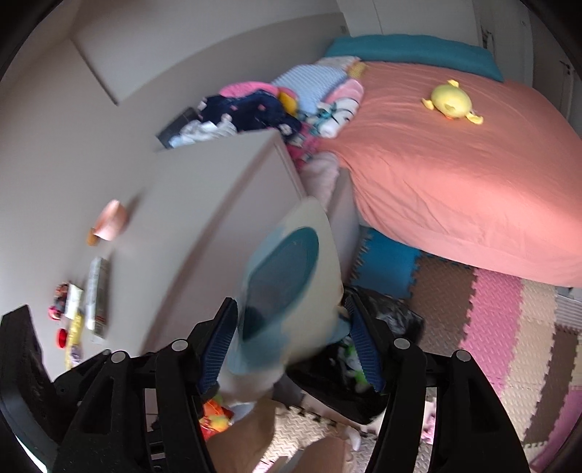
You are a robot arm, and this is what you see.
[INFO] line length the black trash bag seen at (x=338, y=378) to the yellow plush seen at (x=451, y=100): 45.8 inches.
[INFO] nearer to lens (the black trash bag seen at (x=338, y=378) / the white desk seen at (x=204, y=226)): The white desk.
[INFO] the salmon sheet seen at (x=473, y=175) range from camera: 19.4 inches.
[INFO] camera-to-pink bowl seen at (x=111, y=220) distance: 13.2 inches.
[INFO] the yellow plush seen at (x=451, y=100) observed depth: 22.2 inches.
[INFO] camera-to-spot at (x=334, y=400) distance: 21.4 inches.
